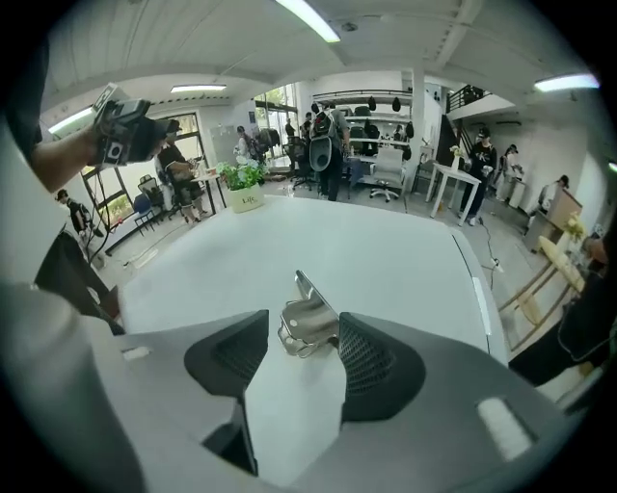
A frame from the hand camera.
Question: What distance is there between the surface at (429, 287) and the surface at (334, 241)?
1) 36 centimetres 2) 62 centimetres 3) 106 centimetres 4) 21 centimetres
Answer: 4)

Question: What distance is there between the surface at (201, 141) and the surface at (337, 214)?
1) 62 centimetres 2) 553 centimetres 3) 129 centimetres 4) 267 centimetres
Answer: 2)

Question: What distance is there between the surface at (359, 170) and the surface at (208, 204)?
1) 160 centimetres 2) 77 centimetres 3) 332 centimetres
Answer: 3)

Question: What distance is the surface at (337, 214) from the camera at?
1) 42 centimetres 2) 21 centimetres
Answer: 1)

